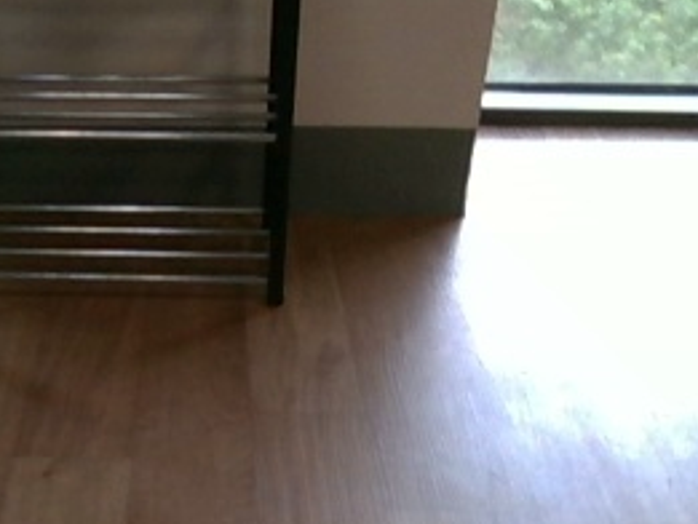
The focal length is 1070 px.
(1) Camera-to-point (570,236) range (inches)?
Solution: about 57 in
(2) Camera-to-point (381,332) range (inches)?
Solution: about 46 in
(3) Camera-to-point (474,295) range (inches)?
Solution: about 50 in
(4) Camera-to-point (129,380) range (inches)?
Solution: about 41 in
